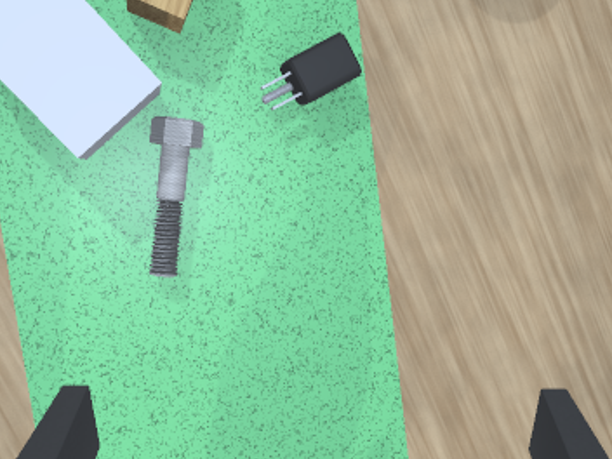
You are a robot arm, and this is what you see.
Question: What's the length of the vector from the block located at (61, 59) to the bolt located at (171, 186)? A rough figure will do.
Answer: About 87 millimetres apart.

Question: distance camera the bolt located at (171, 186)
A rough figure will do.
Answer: 377 millimetres, roughly.

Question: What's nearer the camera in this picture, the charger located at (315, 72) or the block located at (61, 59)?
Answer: That would be the block.

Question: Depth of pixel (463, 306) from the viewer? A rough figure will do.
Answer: Looks like 446 millimetres.

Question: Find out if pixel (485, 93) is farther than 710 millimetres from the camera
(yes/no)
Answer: no

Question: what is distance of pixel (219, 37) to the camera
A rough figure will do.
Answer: Roughly 396 millimetres.

